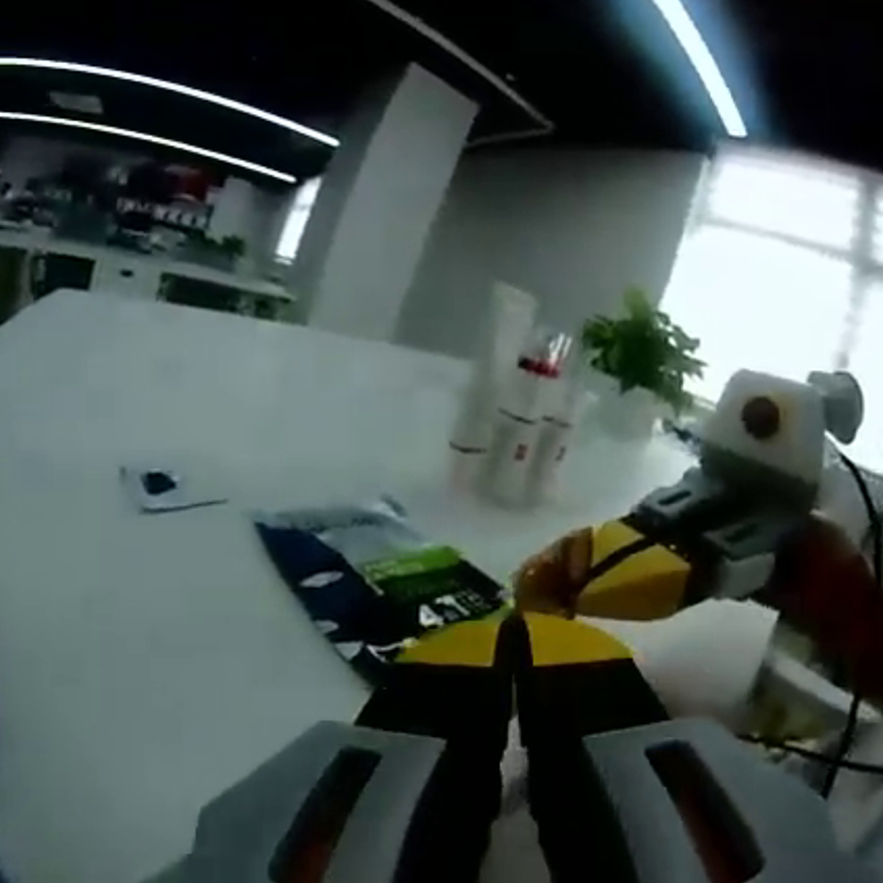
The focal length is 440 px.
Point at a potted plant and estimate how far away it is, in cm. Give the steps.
Position in the image: (638, 346)
Edges: (600, 317), (672, 411)
Span in pixels = √((672 − 600)² + (411 − 317)²) = 118 px
True span ≈ 32.9 cm
Distance = focal length × true span / span in pixels = 440 × 32.9 / 118 = 122.7 cm
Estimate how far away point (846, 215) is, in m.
1.854
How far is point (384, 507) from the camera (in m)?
0.308
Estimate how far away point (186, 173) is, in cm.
341.2
